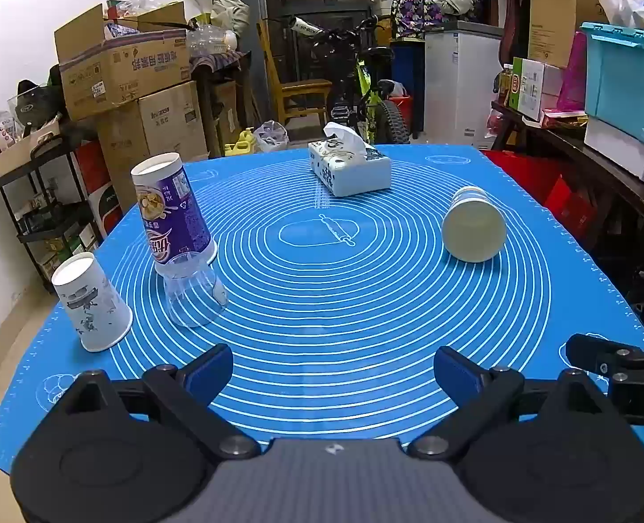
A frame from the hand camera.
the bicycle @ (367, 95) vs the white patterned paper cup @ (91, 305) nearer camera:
white patterned paper cup
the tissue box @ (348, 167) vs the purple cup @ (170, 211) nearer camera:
purple cup
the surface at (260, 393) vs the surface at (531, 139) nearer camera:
surface at (260, 393)
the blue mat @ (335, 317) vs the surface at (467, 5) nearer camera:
blue mat @ (335, 317)
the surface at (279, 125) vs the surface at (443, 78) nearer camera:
surface at (443, 78)
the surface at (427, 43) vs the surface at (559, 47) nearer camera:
surface at (559, 47)
